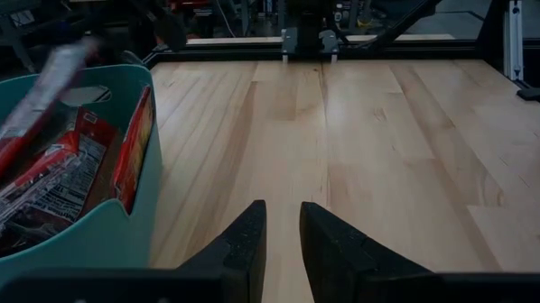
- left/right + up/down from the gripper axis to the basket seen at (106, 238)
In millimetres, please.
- 107 mm to the left and 50 mm down.
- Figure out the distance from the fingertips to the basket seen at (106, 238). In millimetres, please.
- 131 mm.
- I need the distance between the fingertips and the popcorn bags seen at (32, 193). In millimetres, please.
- 205 mm.
